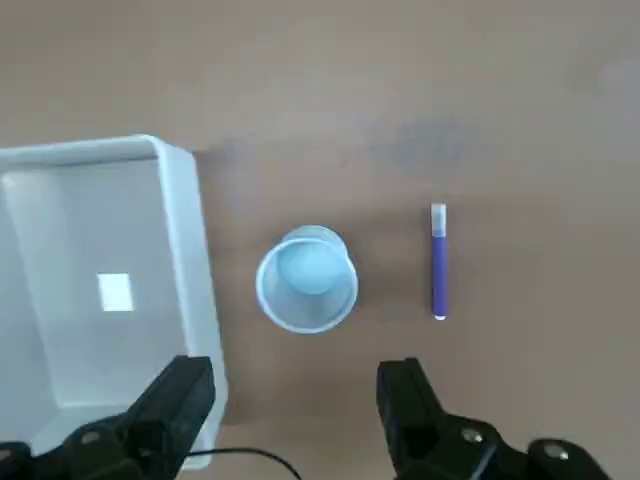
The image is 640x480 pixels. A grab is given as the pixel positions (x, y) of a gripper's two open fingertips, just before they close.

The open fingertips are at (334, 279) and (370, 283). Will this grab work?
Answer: Yes

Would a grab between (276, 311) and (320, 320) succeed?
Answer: No

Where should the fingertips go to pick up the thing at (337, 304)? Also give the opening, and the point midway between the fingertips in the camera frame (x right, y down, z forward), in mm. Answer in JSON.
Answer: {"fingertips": [[245, 277], [286, 277]], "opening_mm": 40, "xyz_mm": [-55, 32, 375]}

